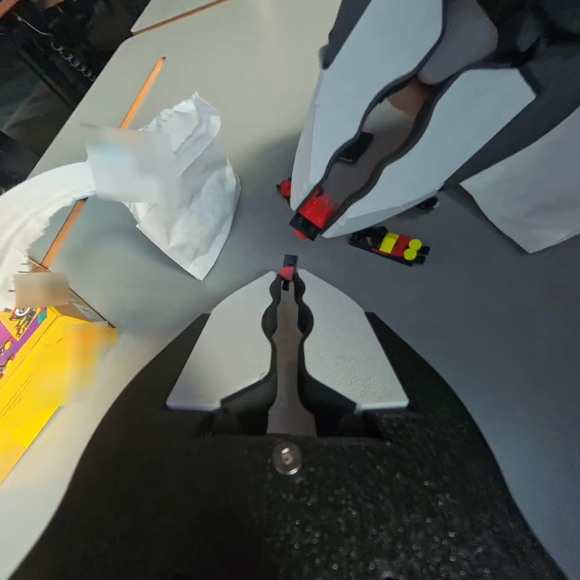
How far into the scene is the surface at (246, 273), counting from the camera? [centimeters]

20.6 cm or so.

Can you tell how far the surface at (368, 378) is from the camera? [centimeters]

About 7.0 cm.

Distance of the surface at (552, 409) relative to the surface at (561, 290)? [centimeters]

Looks like 6.8 cm.

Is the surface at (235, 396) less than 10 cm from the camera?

Yep

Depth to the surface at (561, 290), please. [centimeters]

I'd estimate 14.2 cm.

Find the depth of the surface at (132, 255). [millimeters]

Approximately 254 mm.

